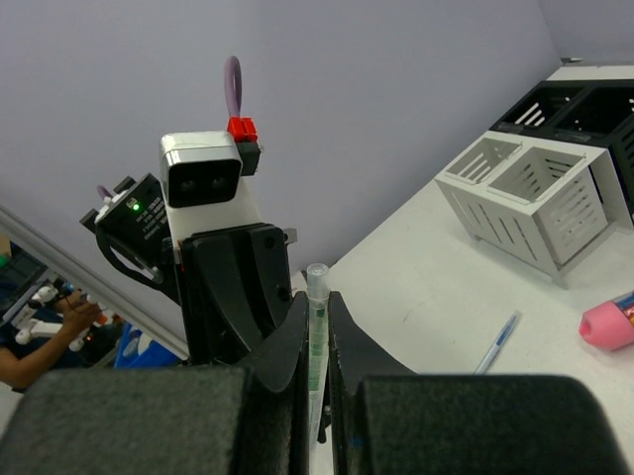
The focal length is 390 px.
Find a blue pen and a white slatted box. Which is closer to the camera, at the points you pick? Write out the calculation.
Blue pen: at (505, 333), depth ≈ 47.1 cm
White slatted box: at (540, 222), depth ≈ 41.0 cm
Compare the depths: 41.0 < 47.1
Answer: white slatted box
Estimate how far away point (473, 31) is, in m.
0.773
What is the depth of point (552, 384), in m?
0.034
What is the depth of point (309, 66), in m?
0.716
